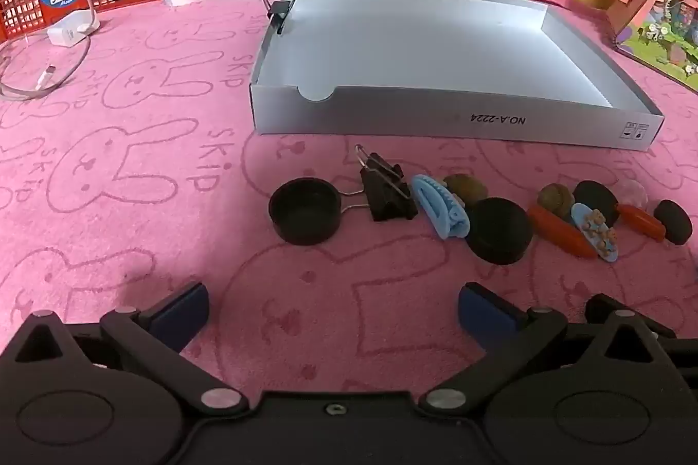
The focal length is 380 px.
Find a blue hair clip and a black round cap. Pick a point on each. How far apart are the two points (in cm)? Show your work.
Blue hair clip: pixel (447, 215), depth ≈ 16.9 cm
Black round cap: pixel (304, 210), depth ≈ 18.0 cm
Offset in the image plane ≈ 6.5 cm
Depth offset = 18.0 - 16.9 = 1.1 cm
Straight-line distance = sqrt(offset in the image plane^2 + depth offset^2) = sqrt(6.5^2 + 1.1^2) = 6.6 cm
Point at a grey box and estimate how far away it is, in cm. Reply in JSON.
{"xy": [361, 59], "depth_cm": 29.4}
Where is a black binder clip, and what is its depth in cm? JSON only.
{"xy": [279, 11], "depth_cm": 29.1}
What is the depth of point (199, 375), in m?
0.066
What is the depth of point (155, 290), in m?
0.157
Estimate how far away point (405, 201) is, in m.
0.183
